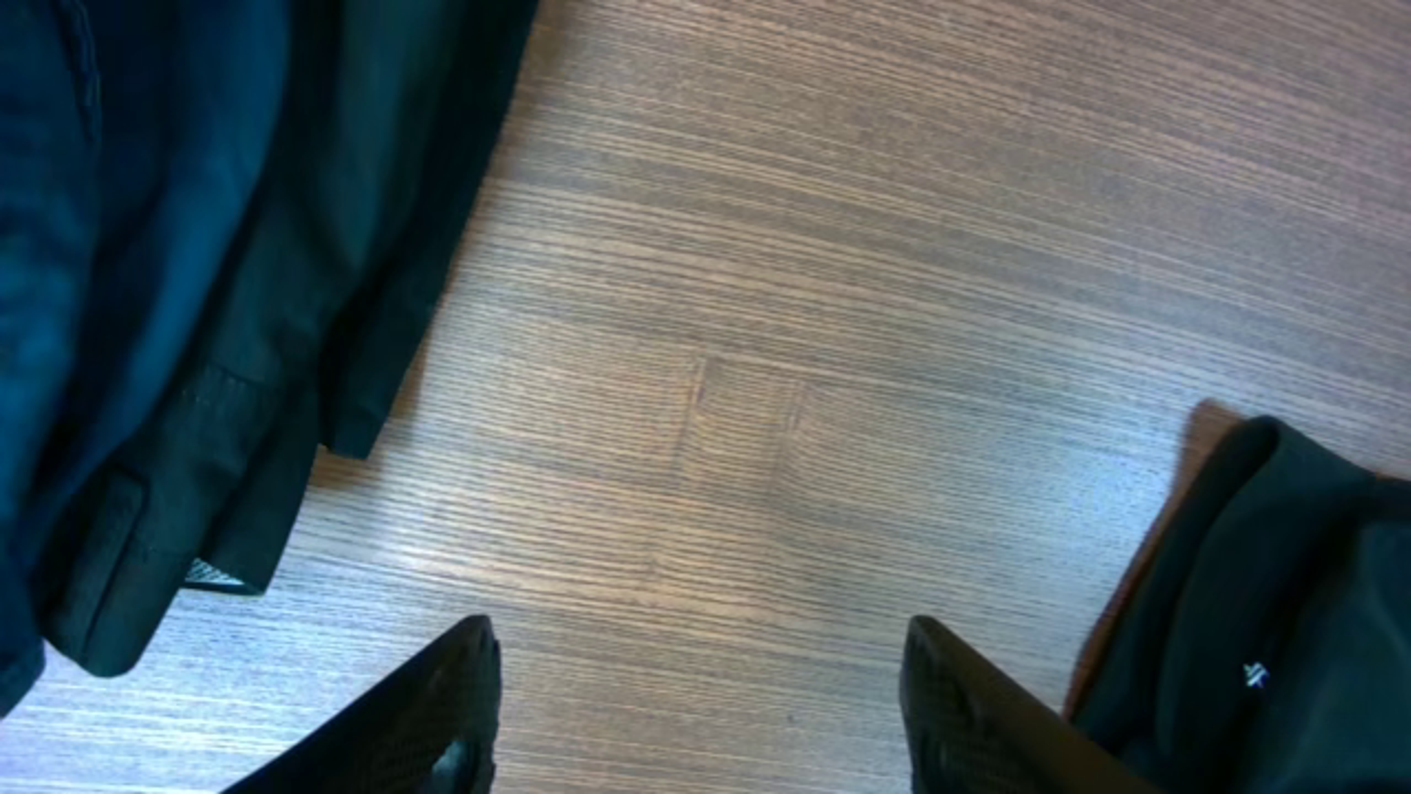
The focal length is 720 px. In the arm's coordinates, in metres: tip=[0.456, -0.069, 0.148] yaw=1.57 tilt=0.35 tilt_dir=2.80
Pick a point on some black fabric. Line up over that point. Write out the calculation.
Black fabric: at (320, 305)
Going straight down, the gripper lands at: (649, 438)
Gap right in the picture ~ -0.087 m
Gap up in the picture ~ 0.046 m
Picture right, in the arm's axes = (cos(yaw), sin(yaw)) = (cos(1.57), sin(1.57)) = (0.001, 1.000)
Picture up, in the arm's axes = (-sin(yaw), cos(yaw)) = (-1.000, 0.001)
Move = gap right * picture right + gap up * picture up = -0.087 * (0.001, 1.000) + 0.046 * (-1.000, 0.001) = (-0.046, -0.087) m
New position = tip + move = (0.456, -0.069) + (-0.046, -0.087) = (0.410, -0.156) m
Distance to move = sqrt((-0.046)**2 + (-0.087)**2) = 0.098 m
Lined up to begin with (within 0.02 m)? 0.098 >= 0.02, so no
